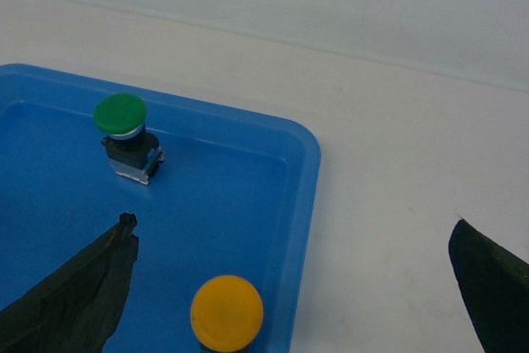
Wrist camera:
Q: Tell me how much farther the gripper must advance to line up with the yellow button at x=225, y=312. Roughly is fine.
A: 6 centimeters
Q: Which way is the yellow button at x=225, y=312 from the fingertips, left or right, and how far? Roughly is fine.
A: 3 centimeters to the left
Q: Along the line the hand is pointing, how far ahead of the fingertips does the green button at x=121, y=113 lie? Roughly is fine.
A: 17 centimeters
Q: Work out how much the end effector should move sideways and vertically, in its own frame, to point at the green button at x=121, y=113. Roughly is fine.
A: 11 centimeters to the left, 5 centimeters down
